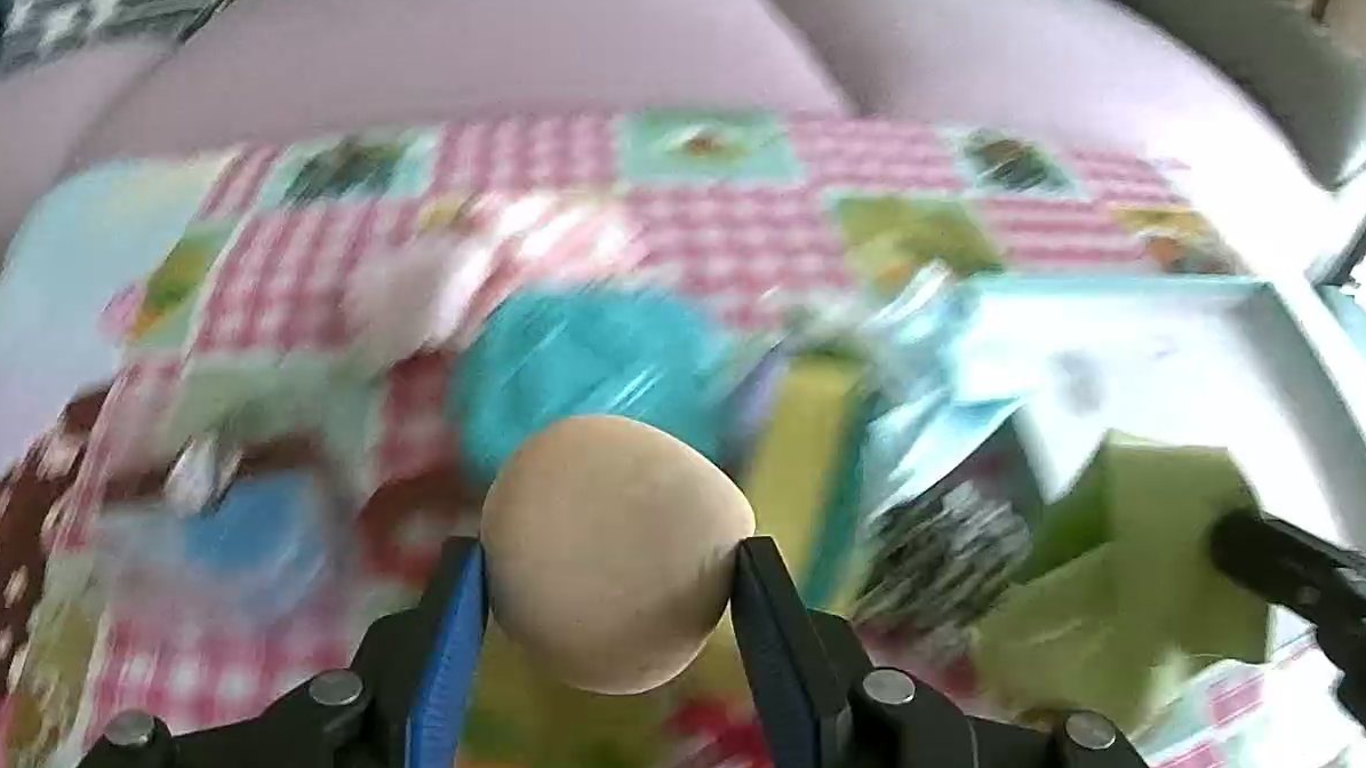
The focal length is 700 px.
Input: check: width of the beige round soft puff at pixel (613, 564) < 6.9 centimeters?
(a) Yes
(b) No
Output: (a) Yes
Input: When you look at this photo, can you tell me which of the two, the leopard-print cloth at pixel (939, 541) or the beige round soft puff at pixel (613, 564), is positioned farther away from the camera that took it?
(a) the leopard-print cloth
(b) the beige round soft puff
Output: (a) the leopard-print cloth
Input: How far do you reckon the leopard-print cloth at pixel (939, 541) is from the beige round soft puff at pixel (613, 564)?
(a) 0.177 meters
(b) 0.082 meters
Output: (a) 0.177 meters
